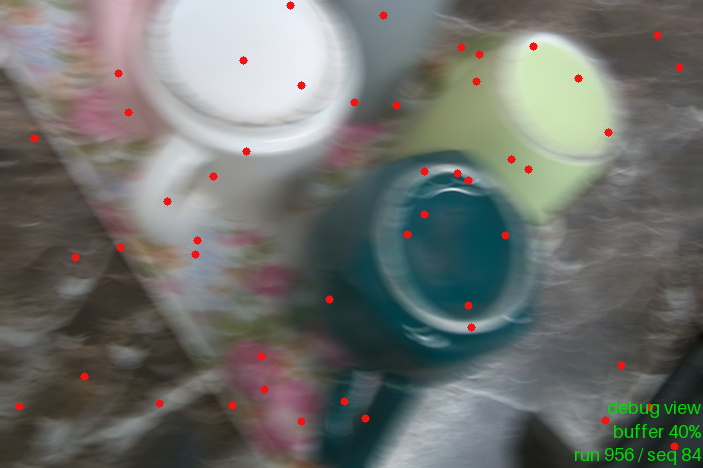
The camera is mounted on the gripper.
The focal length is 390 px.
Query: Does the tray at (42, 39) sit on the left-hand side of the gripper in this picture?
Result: yes
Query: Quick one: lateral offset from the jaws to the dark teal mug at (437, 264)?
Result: right 24 mm
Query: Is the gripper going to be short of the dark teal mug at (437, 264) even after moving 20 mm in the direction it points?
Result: yes
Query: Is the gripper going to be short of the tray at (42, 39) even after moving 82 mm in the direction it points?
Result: yes
